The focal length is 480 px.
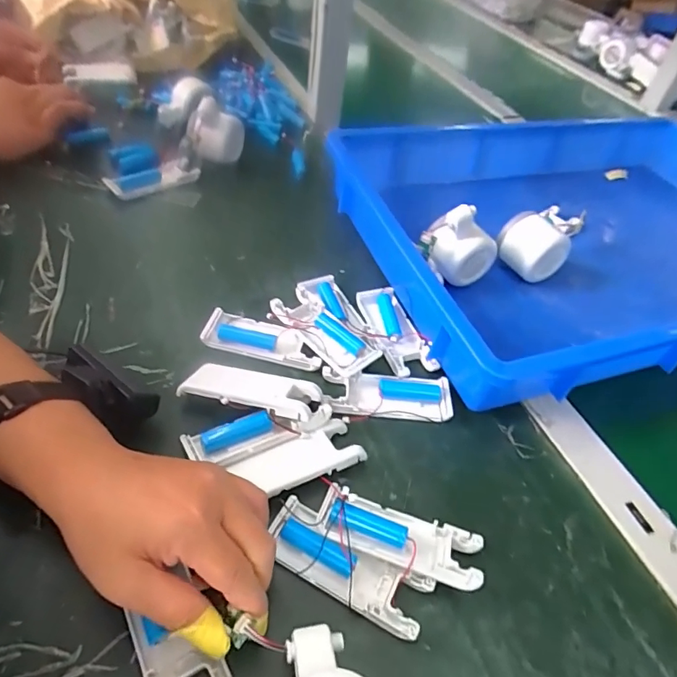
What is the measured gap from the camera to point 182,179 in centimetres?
57.5

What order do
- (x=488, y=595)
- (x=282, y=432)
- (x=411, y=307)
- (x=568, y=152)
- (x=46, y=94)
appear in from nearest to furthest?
(x=488, y=595) → (x=282, y=432) → (x=411, y=307) → (x=46, y=94) → (x=568, y=152)

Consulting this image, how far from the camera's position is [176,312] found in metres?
0.439

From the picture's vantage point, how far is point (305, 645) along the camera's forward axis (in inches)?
9.88

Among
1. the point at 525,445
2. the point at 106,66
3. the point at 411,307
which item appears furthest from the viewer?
the point at 106,66

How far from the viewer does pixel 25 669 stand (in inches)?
10.01

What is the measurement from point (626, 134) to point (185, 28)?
2.373 feet

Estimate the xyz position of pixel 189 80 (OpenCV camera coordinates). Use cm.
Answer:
(-21.1, -36.5, 67.9)

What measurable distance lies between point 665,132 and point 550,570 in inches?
25.42

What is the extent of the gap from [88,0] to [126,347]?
65.2cm

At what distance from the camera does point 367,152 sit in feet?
1.863

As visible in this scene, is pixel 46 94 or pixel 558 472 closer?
pixel 558 472

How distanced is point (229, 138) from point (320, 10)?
0.237 meters

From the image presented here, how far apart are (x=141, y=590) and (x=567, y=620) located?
25.4 centimetres

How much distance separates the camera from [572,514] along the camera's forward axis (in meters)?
0.346

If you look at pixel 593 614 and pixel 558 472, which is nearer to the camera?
pixel 593 614

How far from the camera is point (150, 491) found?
0.248 meters

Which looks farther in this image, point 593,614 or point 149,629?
point 593,614

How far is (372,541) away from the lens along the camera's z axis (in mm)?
305

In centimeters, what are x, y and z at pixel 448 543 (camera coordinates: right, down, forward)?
(7.3, 13.5, 31.6)

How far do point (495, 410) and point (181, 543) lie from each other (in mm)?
265

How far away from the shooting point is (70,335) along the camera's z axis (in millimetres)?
409

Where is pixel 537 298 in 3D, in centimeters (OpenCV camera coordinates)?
(20.9, -4.2, 50.3)
